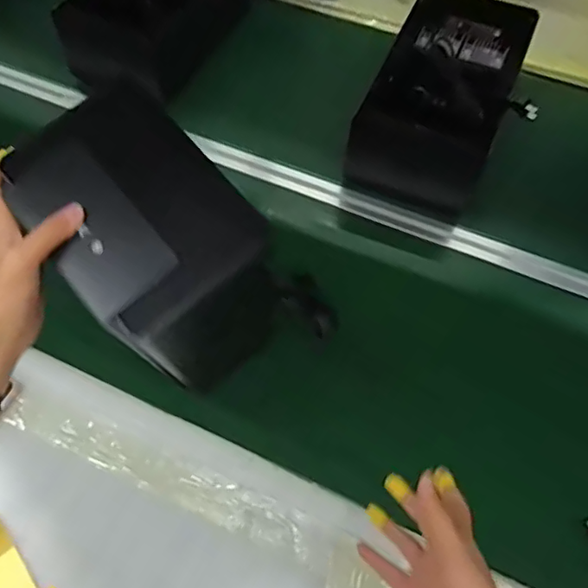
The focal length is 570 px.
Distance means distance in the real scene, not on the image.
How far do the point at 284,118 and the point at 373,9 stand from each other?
1.097 feet

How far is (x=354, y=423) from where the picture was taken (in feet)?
3.242

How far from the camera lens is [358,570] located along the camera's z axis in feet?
2.037

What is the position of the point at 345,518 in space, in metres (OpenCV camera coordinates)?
(0.057, 0.254, 0.643)

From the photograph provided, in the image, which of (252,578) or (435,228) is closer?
(252,578)

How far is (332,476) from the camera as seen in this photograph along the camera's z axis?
3.175ft

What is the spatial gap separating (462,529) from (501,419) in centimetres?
46.9

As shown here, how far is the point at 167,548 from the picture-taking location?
633 mm

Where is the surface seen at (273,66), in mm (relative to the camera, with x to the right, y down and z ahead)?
(-38, -405, 1018)

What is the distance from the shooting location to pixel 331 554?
630mm

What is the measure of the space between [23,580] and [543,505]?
25.68 inches

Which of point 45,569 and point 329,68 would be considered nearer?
point 45,569

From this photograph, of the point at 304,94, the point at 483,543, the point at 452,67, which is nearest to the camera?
the point at 483,543

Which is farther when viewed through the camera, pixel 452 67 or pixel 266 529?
pixel 452 67

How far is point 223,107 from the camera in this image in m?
0.952

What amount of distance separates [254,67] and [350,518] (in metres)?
0.759

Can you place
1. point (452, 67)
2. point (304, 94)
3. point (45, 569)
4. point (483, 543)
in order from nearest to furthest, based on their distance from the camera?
point (45, 569) < point (483, 543) < point (452, 67) < point (304, 94)

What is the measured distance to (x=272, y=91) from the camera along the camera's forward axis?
994mm

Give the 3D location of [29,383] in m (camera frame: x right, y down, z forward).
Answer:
(-0.339, 0.115, 0.707)

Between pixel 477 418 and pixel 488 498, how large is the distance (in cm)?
11.9

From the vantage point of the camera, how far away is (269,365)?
70.3cm

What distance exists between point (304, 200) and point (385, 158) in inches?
6.05

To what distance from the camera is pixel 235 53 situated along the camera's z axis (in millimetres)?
1012
